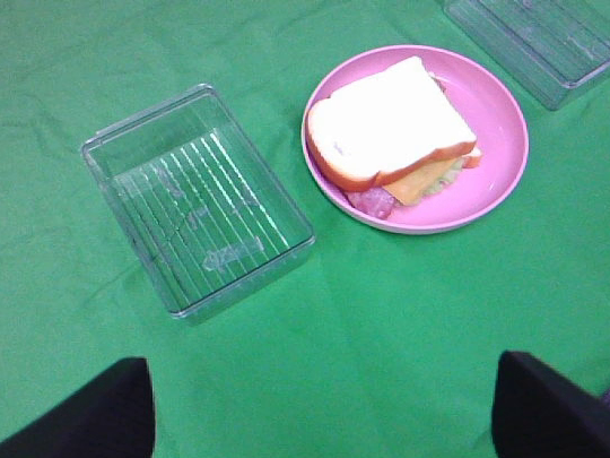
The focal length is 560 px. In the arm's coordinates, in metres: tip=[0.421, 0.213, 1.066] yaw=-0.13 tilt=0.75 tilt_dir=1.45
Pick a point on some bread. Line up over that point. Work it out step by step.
Bread: pixel (390, 123)
Spot straight below the gripper: (315, 452)
Error right in the image: about 0.063 m
Error up in the image: about 0.272 m
Image right, in the arm's axes = (cos(yaw), sin(yaw)) = (cos(-0.13), sin(-0.13)) = (0.992, -0.130)
Image up, in the arm's axes = (-sin(yaw), cos(yaw)) = (0.130, 0.992)
Move = error right * image right + error up * image up = 0.063 * (0.992, -0.130) + 0.272 * (0.130, 0.992) = (0.098, 0.262) m
New position = tip + move = (0.421, 0.213) + (0.098, 0.262) = (0.519, 0.475) m
Distance to move = sqrt(0.098^2 + 0.262^2) = 0.280 m
Lined up before the move (within 0.02 m)? 0.280 >= 0.02, so no
